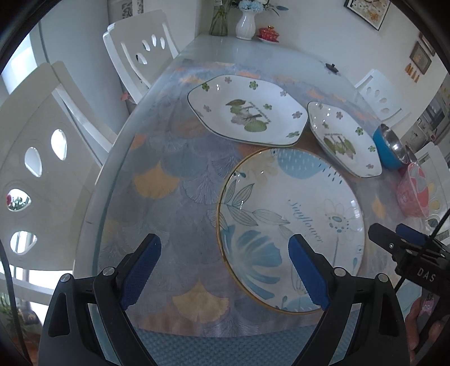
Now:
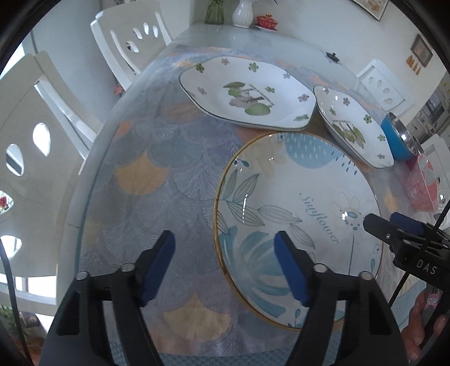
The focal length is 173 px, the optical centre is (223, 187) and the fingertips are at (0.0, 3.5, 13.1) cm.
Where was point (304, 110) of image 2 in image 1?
[296, 127]
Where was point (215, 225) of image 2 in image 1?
[218, 223]
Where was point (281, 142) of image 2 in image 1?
[274, 157]
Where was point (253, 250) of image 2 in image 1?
[247, 245]
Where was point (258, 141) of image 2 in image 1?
[254, 156]
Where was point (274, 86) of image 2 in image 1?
[272, 103]
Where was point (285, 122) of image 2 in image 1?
[279, 138]
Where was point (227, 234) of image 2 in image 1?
[227, 231]
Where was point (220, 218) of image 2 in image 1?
[222, 217]
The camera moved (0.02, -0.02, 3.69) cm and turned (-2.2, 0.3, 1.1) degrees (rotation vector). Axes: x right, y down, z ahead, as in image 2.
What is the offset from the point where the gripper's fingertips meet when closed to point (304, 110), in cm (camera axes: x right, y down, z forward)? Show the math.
Same point in image 1: (296, 127)
Lens distortion: too large to triangulate
Depth ≈ 20.1 cm
Right of the camera ≈ 11.2 cm
Down from the camera ≈ -10.6 cm
Offset = (right, down, depth) − fingertips = (11.2, -10.6, 20.1) − (0.0, 3.5, 13.1) = (11.2, -14.1, 7.0) cm
Between the fingers? no
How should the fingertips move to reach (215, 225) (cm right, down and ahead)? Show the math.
Same point in image 1: (218, 223)
Lens distortion: small
Corrected for the turn = (218, 223) rotated by (2.2, -0.3, -1.1) degrees = (218, 216)
Parallax in y = 216 − 225 = -9 px, too small to triangulate
Depth ≈ 11.9 cm
Right of the camera = (x − centre x) × depth / focal length = (215 − 223) × 11.9 / 173 = -0.6 cm
Down from the camera = (y − centre y) × depth / focal length = (225 − 187) × 11.9 / 173 = 2.6 cm
Offset = (right, down, depth) − fingertips = (-0.6, 2.6, 11.9) − (0.0, 3.5, 13.1) = (-0.6, -0.9, -1.2) cm
Between the fingers? maybe
